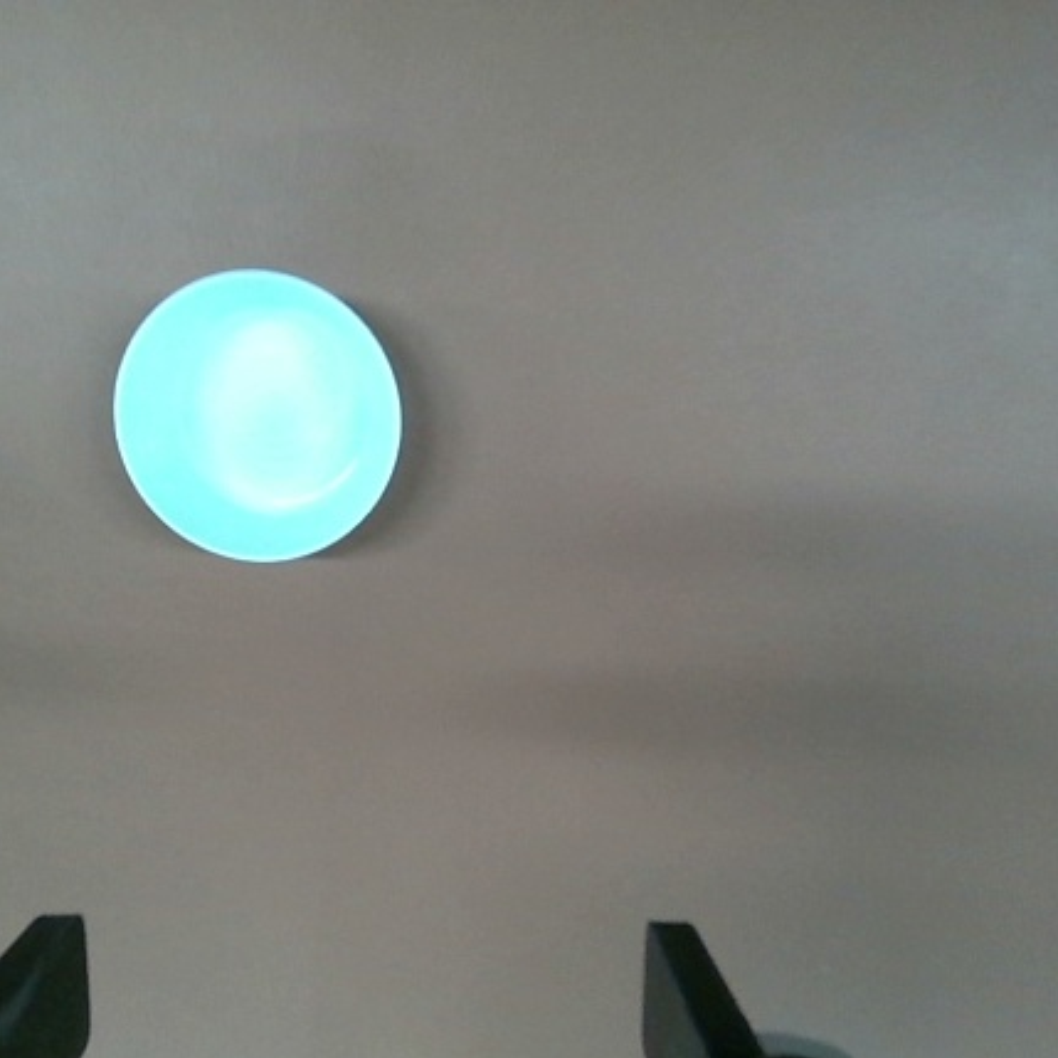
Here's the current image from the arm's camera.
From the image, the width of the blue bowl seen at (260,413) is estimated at 122 mm.
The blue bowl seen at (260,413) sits 430 mm from the camera.
